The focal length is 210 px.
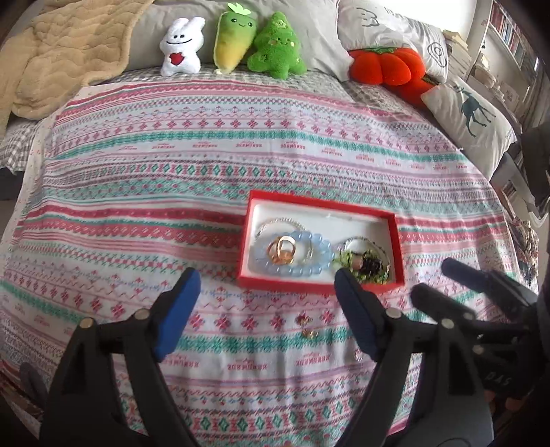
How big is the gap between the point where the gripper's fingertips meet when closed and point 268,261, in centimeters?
7.0

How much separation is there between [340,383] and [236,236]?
218 millimetres

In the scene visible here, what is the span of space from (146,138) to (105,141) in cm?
10.0

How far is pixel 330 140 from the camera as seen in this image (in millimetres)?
358

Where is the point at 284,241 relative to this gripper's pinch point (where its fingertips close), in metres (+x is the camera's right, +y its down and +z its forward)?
(0.019, -0.010, 0.086)

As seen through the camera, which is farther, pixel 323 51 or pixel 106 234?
pixel 323 51

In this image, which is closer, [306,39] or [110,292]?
[110,292]

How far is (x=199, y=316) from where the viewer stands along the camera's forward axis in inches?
7.52

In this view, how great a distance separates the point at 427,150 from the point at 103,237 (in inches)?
24.72

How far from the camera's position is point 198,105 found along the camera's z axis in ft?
1.11

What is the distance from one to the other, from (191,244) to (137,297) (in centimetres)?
8.9

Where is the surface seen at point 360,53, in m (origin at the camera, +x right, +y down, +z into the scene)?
(0.361, -0.625, 0.571)

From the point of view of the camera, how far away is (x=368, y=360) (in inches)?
7.24

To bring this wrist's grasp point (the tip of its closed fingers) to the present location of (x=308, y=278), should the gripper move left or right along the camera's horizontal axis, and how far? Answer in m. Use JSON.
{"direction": "right", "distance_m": 0.042}

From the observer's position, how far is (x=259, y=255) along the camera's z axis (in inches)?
7.96

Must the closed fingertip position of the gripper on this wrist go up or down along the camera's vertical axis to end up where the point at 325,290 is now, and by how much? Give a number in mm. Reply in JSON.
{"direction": "down", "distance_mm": 41}

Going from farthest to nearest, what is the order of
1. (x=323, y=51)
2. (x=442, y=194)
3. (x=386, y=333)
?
1. (x=323, y=51)
2. (x=442, y=194)
3. (x=386, y=333)

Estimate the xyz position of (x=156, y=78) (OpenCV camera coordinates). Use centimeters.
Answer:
(-28.9, -36.5, 41.7)

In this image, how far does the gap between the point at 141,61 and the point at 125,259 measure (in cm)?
61.2

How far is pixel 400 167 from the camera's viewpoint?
365 mm

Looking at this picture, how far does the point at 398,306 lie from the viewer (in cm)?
22.3

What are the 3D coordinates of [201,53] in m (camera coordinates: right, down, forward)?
(-0.176, -0.449, 0.436)

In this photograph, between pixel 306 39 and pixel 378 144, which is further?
pixel 306 39

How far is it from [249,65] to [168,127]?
31.4cm

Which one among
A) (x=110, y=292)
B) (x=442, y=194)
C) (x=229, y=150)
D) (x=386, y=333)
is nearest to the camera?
(x=386, y=333)

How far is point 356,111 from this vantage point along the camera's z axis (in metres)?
0.39

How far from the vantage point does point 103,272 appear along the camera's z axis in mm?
181
